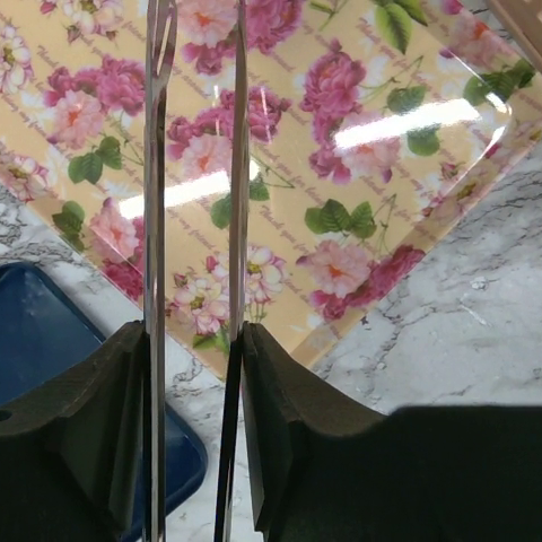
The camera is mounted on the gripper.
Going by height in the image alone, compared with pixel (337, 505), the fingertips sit higher.
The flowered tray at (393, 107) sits 15.9 cm from the gripper's fingertips.
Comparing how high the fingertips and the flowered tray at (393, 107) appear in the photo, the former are lower.
